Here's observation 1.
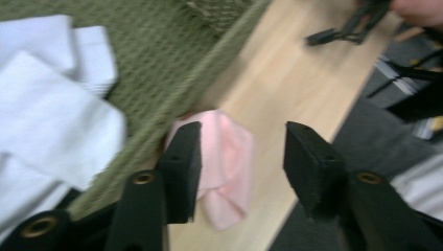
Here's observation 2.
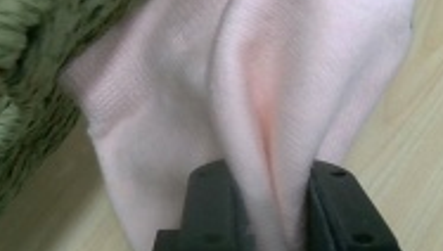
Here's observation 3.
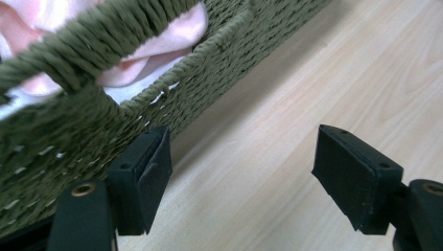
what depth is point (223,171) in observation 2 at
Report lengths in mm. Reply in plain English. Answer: Seen from the camera, point (223,171) in observation 2 lies at a depth of 109 mm.
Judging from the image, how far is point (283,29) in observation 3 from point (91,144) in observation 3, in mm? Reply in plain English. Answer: Measured in 3D, the distance from point (283,29) in observation 3 to point (91,144) in observation 3 is 154 mm.
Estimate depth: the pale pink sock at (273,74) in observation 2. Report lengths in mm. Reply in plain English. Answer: The range from the camera to the pale pink sock at (273,74) in observation 2 is 107 mm.
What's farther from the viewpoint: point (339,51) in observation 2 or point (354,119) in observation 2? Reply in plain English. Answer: Comparing point (354,119) in observation 2 and point (339,51) in observation 2, the more distant object is point (354,119) in observation 2.
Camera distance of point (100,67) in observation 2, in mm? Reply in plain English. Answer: Relative to the camera, point (100,67) in observation 2 sits at a depth of 135 mm.
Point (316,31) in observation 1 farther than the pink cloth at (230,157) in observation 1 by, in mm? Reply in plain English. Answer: Relative to the camera, point (316,31) in observation 1 is deeper than the pink cloth at (230,157) in observation 1 by 64 mm.
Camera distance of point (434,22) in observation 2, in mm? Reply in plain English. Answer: The camera depth at point (434,22) in observation 2 is 259 mm.
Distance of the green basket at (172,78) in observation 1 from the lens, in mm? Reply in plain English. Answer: From the lens, the green basket at (172,78) in observation 1 is about 266 mm away.
